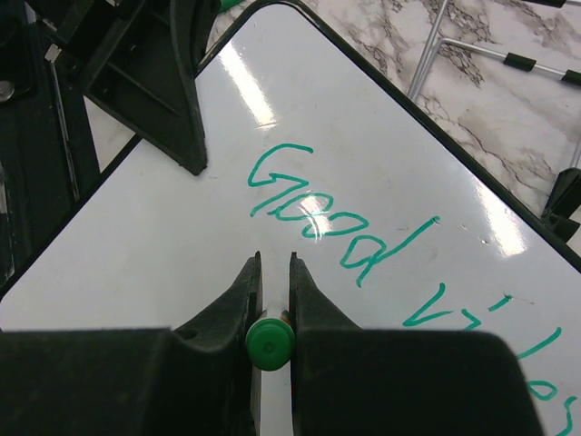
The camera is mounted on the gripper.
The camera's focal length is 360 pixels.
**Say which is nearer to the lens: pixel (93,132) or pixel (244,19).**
pixel (244,19)

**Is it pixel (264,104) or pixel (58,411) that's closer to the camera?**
pixel (58,411)

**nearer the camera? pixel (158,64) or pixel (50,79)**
pixel (158,64)

